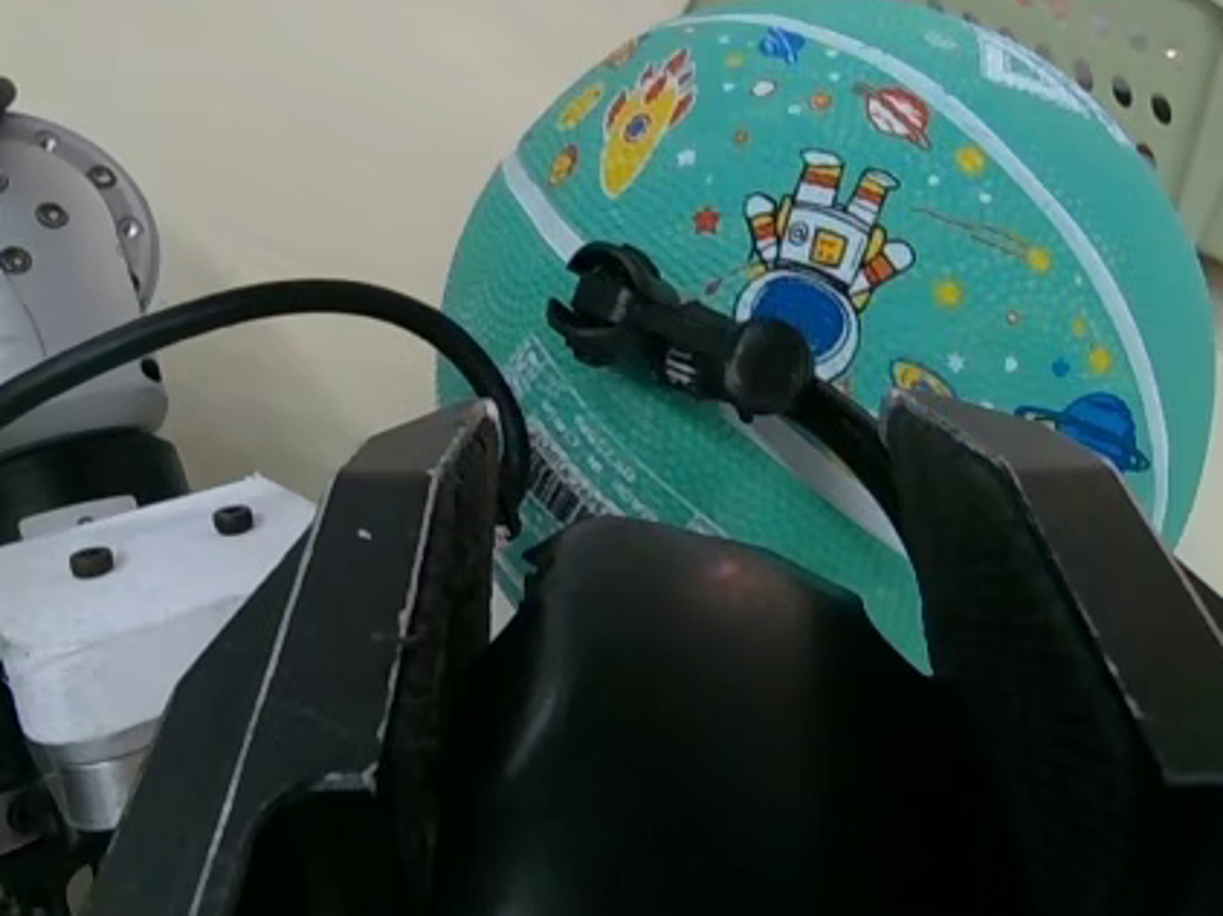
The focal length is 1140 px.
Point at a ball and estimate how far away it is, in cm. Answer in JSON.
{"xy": [865, 172], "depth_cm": 20.3}
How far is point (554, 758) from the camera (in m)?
0.069
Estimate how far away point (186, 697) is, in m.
0.064
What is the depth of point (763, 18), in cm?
23.3
